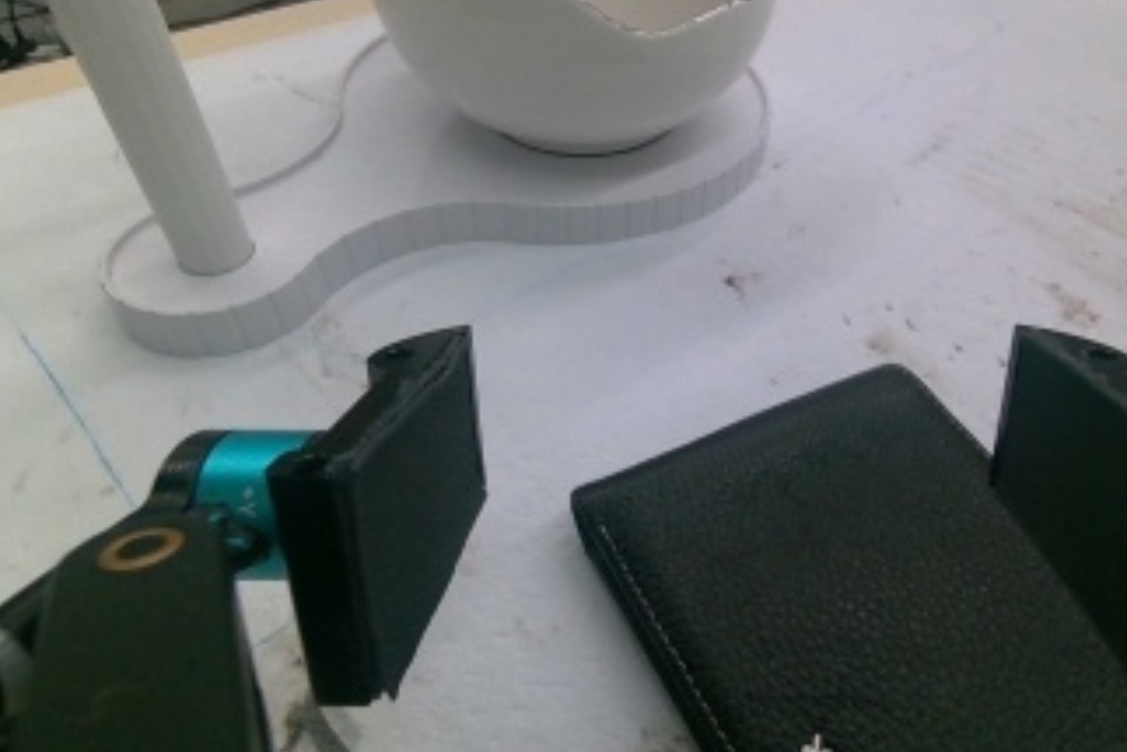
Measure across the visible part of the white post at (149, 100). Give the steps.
Real size: about 1.9 cm
Opposite edges: (111, 118), (187, 83)
Size in the image = sqrt((187 - 111)^2 + (118 - 83)^2) = 84 px
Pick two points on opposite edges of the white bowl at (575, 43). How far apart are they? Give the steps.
Real size: about 11.4 cm
Opposite edges: (400, 50), (754, 50)
Size in the image = 754 - 400 = 354 px
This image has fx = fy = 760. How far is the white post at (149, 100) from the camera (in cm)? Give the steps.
Depth = focal length * real size / size in the image = 760 * 1.9 / 84 = 17.2 cm
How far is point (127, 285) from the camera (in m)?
0.214
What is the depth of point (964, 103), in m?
0.355
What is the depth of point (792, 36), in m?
0.389
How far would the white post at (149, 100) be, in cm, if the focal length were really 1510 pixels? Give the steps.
Depth = focal length * real size / size in the image = 1510 * 1.9 / 84 = 34.2 cm
